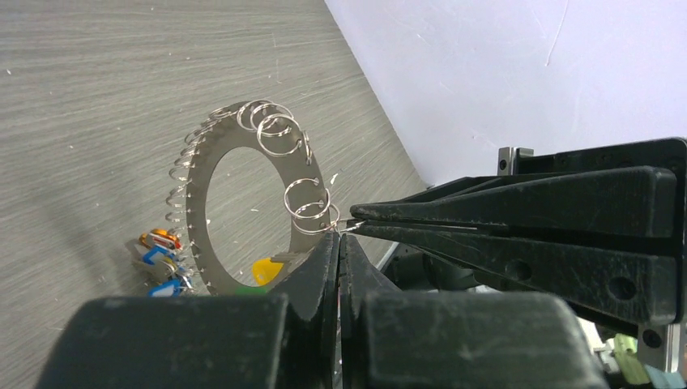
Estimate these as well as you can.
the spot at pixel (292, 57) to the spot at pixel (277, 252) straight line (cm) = 33.7
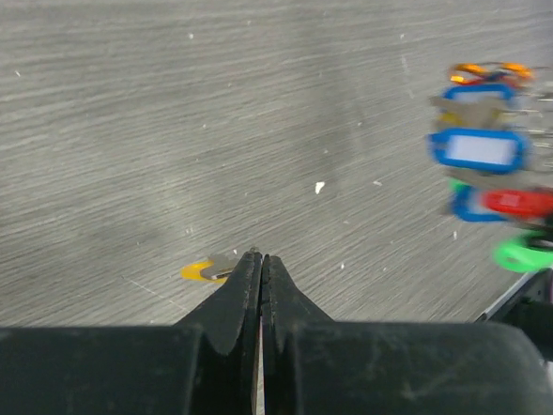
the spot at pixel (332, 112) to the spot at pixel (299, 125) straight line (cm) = 3.5
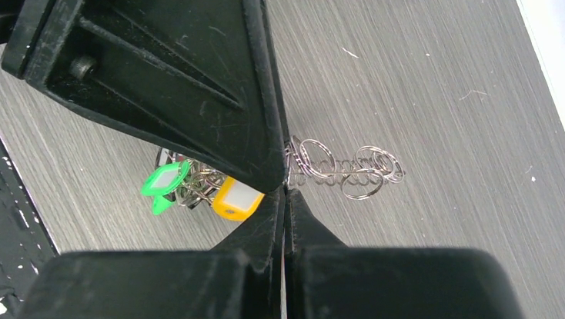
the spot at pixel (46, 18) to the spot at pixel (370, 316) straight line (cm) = 9.5
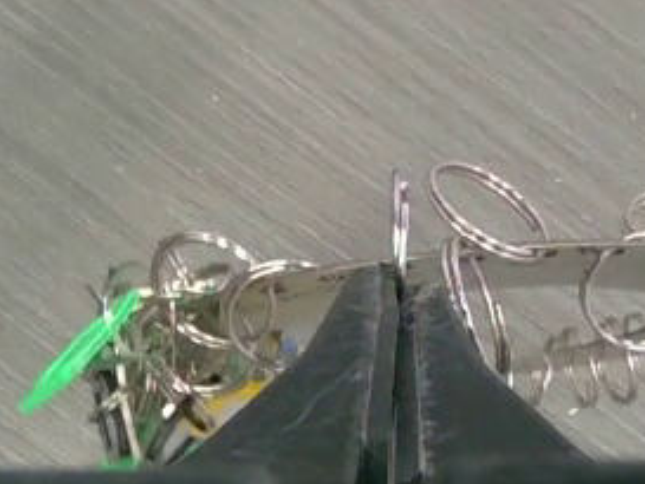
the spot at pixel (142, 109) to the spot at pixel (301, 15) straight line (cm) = 8.8
